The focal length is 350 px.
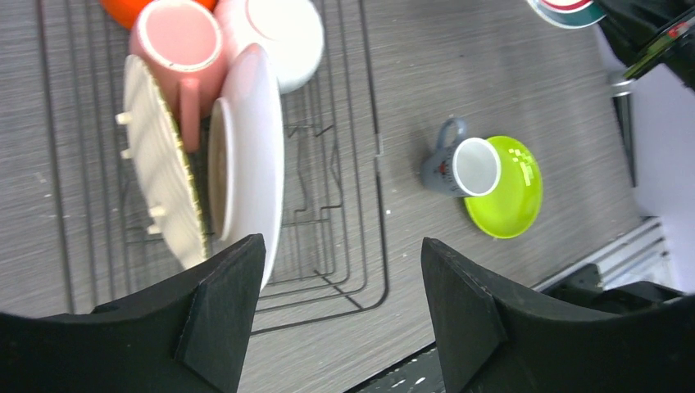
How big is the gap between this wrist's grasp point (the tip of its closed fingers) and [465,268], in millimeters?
60

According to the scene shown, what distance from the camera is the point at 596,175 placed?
0.627m

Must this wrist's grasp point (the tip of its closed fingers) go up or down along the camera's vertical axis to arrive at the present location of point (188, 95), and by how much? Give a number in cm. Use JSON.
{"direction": "up", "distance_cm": 9.8}

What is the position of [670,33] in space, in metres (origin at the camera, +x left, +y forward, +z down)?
(-0.315, 0.343, -0.161)

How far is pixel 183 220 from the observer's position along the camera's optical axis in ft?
0.750

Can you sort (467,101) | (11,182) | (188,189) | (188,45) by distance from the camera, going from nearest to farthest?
(188,189), (188,45), (11,182), (467,101)

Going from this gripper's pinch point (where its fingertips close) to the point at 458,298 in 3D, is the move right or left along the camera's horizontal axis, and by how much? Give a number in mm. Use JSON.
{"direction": "right", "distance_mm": 35}

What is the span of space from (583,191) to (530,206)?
14.8 cm

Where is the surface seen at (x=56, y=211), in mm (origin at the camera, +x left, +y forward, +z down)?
(274, 330, 14)

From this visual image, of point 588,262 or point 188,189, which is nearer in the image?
point 188,189

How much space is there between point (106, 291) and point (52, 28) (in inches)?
10.18

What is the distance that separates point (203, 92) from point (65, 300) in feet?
0.784

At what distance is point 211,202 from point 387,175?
0.225 m

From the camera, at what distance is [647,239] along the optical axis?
0.674 meters

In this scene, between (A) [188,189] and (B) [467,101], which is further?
(B) [467,101]

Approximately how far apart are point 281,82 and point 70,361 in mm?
342

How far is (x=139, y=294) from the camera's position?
84 millimetres

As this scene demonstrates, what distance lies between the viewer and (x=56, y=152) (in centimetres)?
33.2

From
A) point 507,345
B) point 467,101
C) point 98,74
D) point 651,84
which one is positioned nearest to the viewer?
point 507,345

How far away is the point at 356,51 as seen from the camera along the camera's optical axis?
45.6 cm

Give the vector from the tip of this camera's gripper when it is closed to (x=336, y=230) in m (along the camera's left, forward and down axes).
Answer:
(0.011, 0.286, 0.022)

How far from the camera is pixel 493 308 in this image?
0.254ft

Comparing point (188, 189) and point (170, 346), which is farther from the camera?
point (188, 189)

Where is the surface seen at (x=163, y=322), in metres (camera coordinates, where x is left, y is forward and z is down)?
(0.036, 0.068, 0.024)

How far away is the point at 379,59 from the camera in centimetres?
46.9

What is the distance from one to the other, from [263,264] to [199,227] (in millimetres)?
94

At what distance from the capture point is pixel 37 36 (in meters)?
0.331
